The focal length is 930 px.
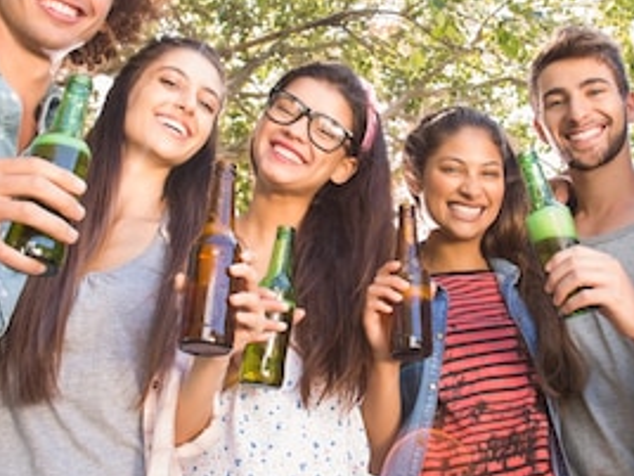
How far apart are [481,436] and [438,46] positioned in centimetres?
712

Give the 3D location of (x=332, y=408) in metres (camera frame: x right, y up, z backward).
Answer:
(0.05, -0.54, -2.95)

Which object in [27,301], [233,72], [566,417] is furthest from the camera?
[233,72]

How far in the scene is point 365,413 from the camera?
3.08 meters

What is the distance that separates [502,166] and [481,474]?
1.14 metres

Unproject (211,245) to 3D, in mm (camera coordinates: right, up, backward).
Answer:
(-323, -20, -2919)

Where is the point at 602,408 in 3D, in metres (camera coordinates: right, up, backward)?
(0.92, -0.55, -2.95)

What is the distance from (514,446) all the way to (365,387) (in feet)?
1.66

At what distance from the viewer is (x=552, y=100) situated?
10.6 feet

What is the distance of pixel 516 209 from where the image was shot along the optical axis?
11.4 ft

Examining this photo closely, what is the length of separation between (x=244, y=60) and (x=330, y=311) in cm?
715

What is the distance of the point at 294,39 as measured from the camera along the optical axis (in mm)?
9947

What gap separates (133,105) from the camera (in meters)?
2.97

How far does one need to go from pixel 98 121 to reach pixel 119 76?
0.17m

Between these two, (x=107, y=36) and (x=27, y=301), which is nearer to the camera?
(x=27, y=301)

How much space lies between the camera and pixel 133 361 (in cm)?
257

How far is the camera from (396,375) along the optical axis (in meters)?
3.07

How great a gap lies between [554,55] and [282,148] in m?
1.05

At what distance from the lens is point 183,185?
118 inches

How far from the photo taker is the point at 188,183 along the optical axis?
2996mm

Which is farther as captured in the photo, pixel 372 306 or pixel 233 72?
pixel 233 72

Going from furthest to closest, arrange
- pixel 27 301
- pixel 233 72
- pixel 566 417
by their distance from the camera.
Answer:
1. pixel 233 72
2. pixel 566 417
3. pixel 27 301

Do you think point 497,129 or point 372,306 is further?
point 497,129
